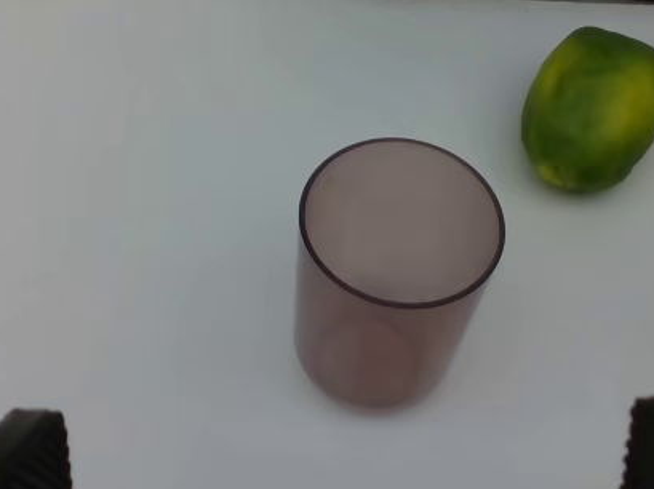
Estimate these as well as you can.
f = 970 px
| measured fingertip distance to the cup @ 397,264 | 262 mm |
